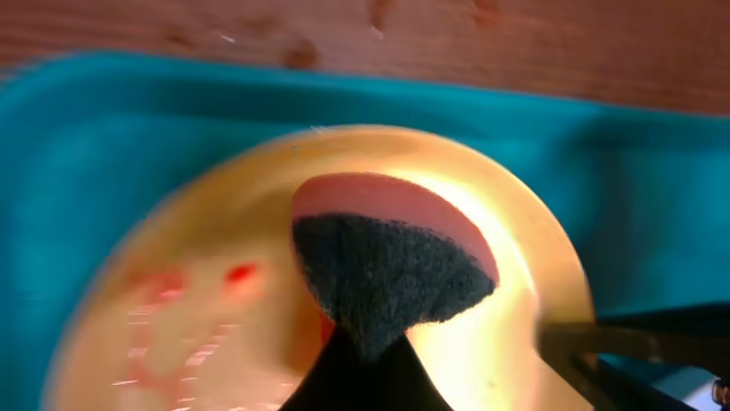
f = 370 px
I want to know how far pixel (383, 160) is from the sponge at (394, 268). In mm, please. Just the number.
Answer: 56
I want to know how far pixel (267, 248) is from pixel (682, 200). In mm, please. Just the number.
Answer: 200
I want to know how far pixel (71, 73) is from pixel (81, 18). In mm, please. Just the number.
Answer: 25
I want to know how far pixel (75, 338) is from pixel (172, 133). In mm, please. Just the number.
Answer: 73
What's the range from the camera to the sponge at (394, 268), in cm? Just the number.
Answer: 8.8
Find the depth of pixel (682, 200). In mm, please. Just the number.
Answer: 182
